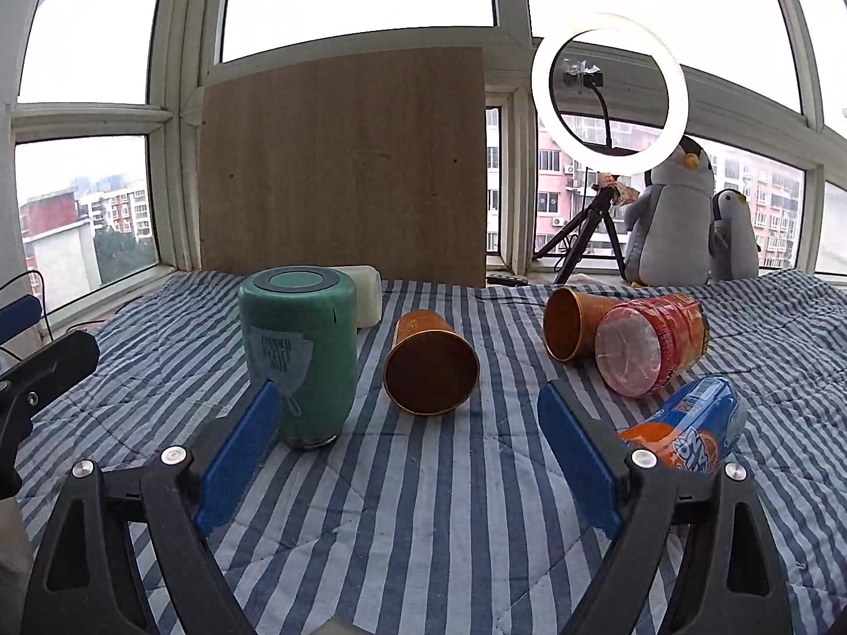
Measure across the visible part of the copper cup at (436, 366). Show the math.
Physical size ≈ 7.1 cm
Edge pixels: (390, 353), (477, 379)
Apparent size = √((477 − 390)² + (379 − 353)²) = 91 px
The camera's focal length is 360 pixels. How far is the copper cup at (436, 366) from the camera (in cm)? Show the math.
Distance = focal length × physical size / apparent size = 360 × 7.1 / 91 = 28.1 cm
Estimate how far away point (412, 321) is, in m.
0.306
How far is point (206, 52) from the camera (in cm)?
59.0
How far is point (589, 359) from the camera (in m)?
0.328
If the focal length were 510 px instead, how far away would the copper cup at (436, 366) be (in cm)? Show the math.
Distance = focal length × physical size / apparent size = 510 × 7.1 / 91 = 39.8 cm
